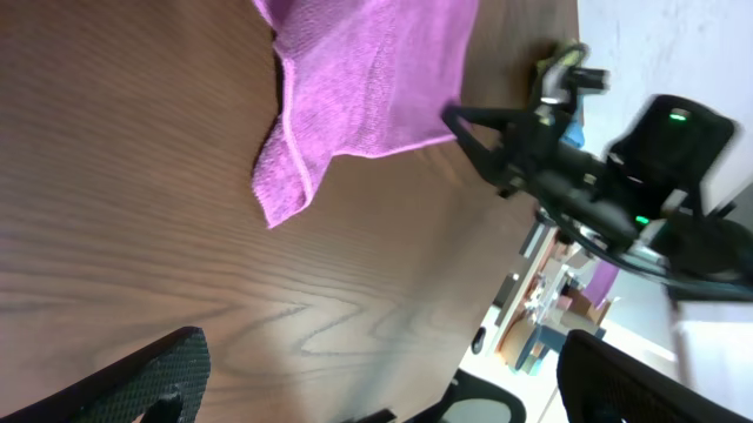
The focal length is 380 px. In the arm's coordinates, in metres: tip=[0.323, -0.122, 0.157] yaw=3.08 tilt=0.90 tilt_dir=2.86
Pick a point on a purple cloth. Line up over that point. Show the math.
Purple cloth: pixel (372, 52)
Where the gripper would land: (102, 149)
Gap right in the picture ~ 0.187 m
Gap up in the picture ~ 0.012 m
Picture right, in the arm's axes = (cos(yaw), sin(yaw)) = (cos(3.08), sin(3.08)) = (-0.998, 0.062)
Picture up, in the arm's axes = (-sin(yaw), cos(yaw)) = (-0.062, -0.998)
Move = gap right * picture right + gap up * picture up = 0.187 * (-0.998, 0.062) + 0.012 * (-0.062, -0.998) = (-0.187, 0.000) m
Target = tip + move = (0.323, -0.122) + (-0.187, 0.000) = (0.136, -0.122) m
Distance to move = sqrt((-0.187)**2 + 0.000**2) = 0.187 m
Lined up before the move (within 0.02 m)? 0.187 >= 0.02, so no
